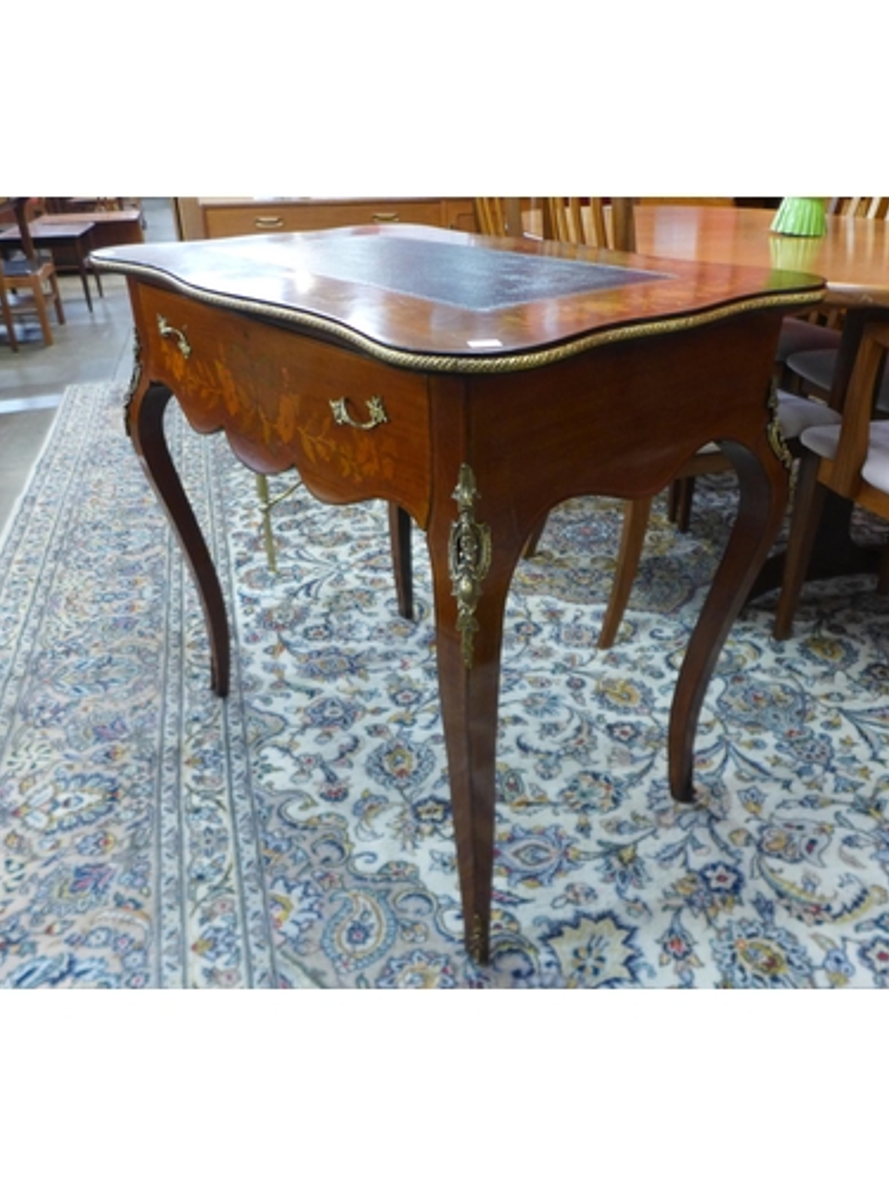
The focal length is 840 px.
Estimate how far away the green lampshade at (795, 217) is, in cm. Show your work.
Endpoints: (771, 224), (826, 224)
Actual size ≈ 13.4 cm
Apparent size = 826 - 771 = 55 px
Distance = focal length · actual size / apparent size = 840 · 13.4 / 55 = 204.7 cm
